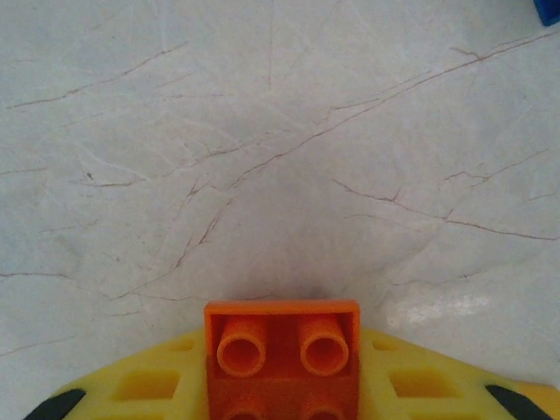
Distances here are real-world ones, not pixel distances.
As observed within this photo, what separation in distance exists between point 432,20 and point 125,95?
7.4 cm

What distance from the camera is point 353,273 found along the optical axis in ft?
0.309

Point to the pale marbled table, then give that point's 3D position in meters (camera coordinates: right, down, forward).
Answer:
[266, 126], at (-0.003, -0.020, 0.088)

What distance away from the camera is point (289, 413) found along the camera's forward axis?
0.243 feet

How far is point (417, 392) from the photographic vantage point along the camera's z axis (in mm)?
69

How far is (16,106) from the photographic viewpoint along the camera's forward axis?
0.276 feet

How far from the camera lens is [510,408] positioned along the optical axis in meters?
0.056

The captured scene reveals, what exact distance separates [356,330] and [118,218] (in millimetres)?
61

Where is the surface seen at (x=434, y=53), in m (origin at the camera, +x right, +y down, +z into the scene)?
(0.037, -0.037, 0.087)

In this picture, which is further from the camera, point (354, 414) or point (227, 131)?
point (227, 131)

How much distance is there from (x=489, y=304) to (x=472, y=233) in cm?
2.1

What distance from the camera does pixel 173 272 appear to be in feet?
0.302

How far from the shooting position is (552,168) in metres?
0.092

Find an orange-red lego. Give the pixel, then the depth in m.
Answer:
[282,354], 0.078 m

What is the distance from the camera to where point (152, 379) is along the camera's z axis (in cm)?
6.9

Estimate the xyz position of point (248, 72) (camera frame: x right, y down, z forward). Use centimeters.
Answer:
(-0.7, -3.2, 8.5)

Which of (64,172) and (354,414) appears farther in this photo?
(64,172)
